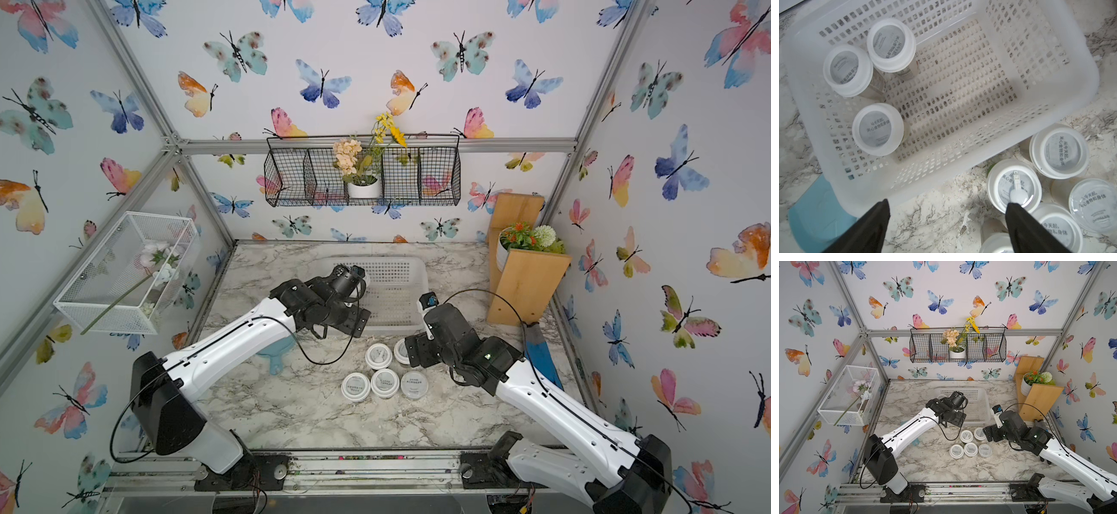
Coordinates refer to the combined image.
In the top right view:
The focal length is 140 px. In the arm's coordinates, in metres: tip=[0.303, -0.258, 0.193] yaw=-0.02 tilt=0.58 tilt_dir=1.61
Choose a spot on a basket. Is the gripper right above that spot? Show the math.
Basket: at (1083, 71)
Spot straight below the gripper: (949, 181)
Gap right in the picture ≈ 0.156 m
Gap up in the picture ≈ 0.118 m
Picture right, in the arm's axes = (cos(yaw), sin(yaw)) = (cos(-0.02), sin(-0.02)) = (1.000, -0.020)
Picture up, in the arm's axes = (-sin(yaw), cos(yaw)) = (0.020, 1.000)
Move = gap right × picture right + gap up × picture up = 0.156 × (1.000, -0.020) + 0.118 × (0.020, 1.000) = (0.158, 0.115) m
Target = tip + move = (0.303, -0.258) + (0.158, 0.115) = (0.461, -0.143) m
Length of the move = √(0.158² + 0.115²) = 0.195 m
Lined up (within 0.02 m)? 0.195 ≥ 0.02, so no
